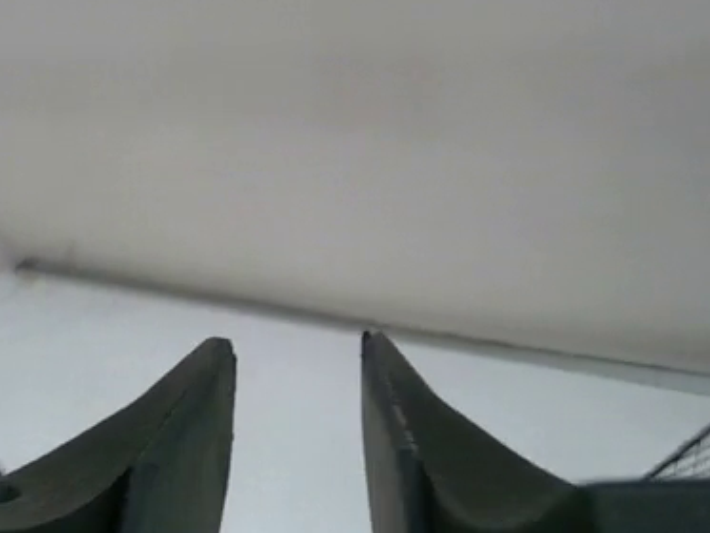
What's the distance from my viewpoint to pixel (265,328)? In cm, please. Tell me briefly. Looking through the camera, pixel (265,328) is about 77.0 cm away.
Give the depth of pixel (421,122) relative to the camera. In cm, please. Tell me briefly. The estimated depth of pixel (421,122) from the camera is 57.0 cm.
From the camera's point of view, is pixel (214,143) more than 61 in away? No.
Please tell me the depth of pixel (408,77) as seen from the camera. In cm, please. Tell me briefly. Pixel (408,77) lies at roughly 54.4 cm from the camera.
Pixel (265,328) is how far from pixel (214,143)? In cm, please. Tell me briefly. The straight-line distance between pixel (214,143) and pixel (265,328) is 20.4 cm.
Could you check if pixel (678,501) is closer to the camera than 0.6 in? No.
